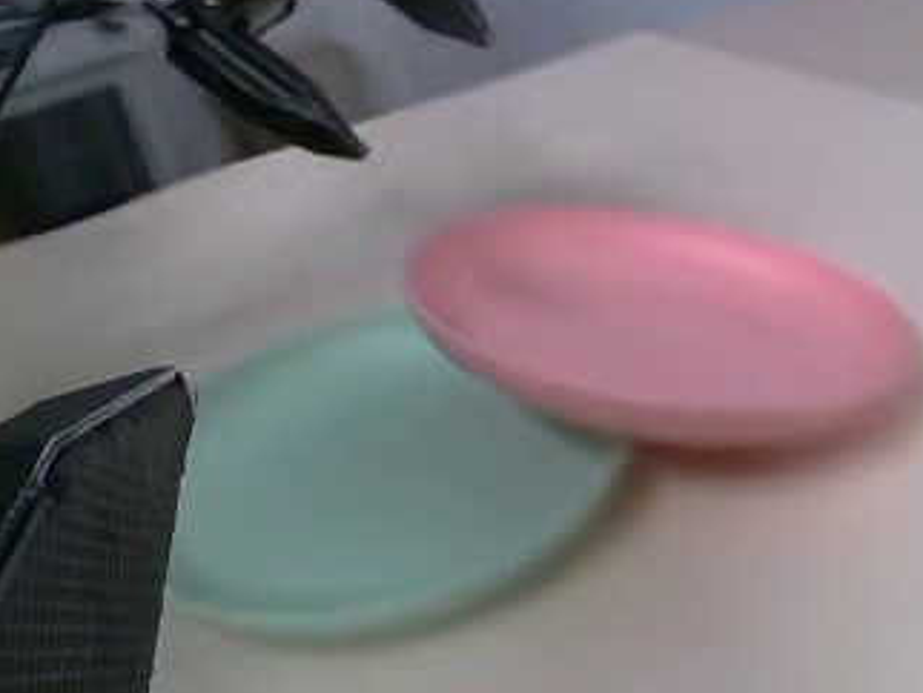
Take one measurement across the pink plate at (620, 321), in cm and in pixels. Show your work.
Real span ≈ 18.1 cm
Edges: (408, 279), (914, 380)
Span in pixels = √((914 - 408)² + (380 - 279)²) = 516 px
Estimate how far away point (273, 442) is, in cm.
45.0
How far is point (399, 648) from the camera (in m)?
0.34
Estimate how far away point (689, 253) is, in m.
0.50
